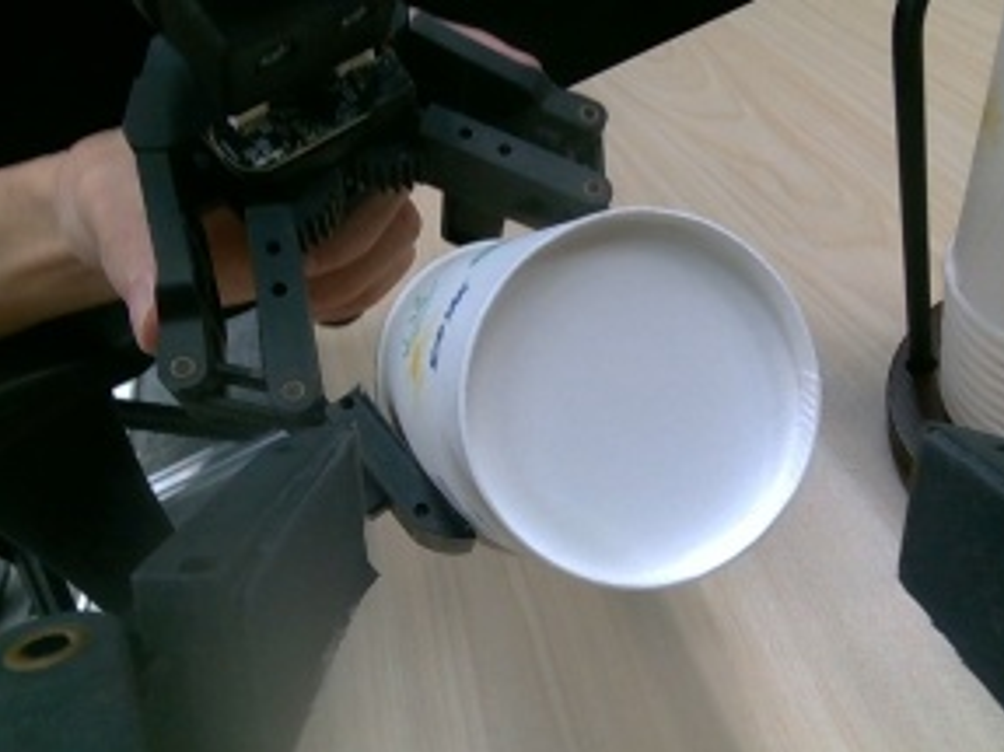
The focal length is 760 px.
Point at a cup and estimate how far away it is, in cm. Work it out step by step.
Location: (599, 365)
Endpoints: (558, 226), (650, 585)
Size in the image = √((650 - 558)² + (585 - 226)²) = 371 px
Actual size ≈ 5.1 cm
Distance from the camera = focal length · actual size / size in the image = 760 · 5.1 / 371 = 10.4 cm
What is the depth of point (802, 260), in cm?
29.4
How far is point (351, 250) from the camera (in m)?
0.20
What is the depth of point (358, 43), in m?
0.17
